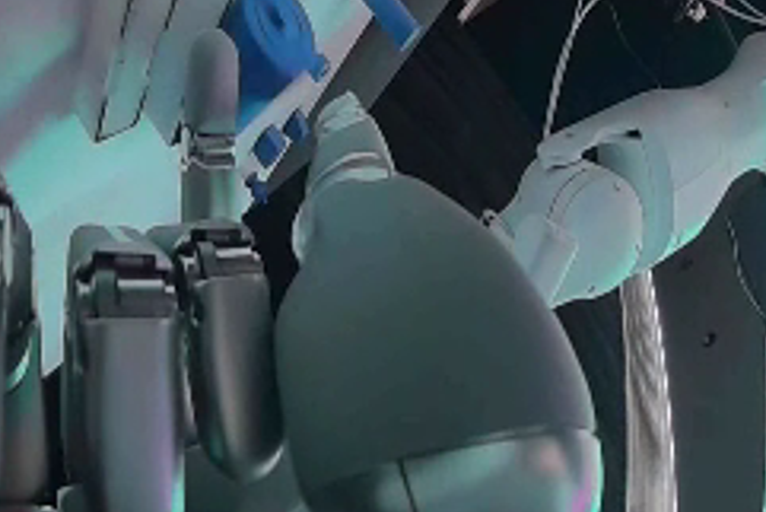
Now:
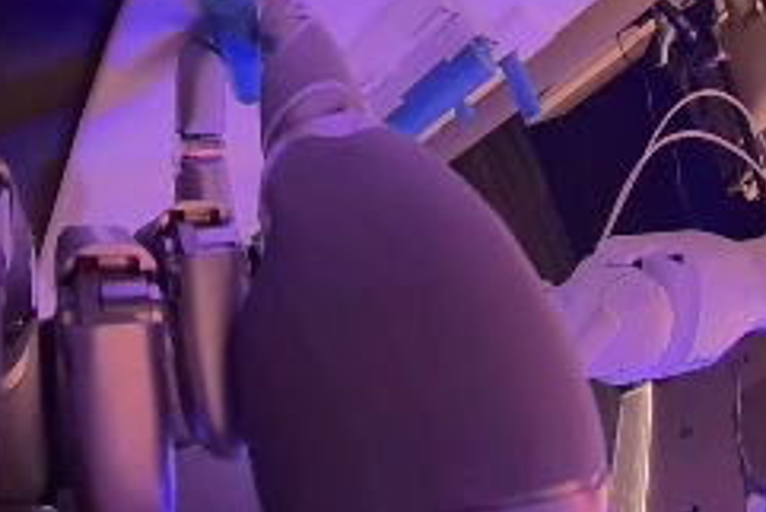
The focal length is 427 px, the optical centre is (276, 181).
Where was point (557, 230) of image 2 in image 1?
[514, 113]
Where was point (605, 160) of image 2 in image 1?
[545, 33]
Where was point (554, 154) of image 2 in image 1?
[494, 44]
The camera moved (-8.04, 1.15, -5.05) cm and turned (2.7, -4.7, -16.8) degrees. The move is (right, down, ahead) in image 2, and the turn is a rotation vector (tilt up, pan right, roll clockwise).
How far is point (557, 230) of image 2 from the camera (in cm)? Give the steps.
Same point in image 1: (514, 113)
Lens distortion: too large to triangulate
Estimated depth ≈ 237.6 cm
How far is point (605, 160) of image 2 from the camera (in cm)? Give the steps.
Same point in image 1: (545, 33)
Lens distortion: too large to triangulate
Estimated depth ≈ 231.2 cm
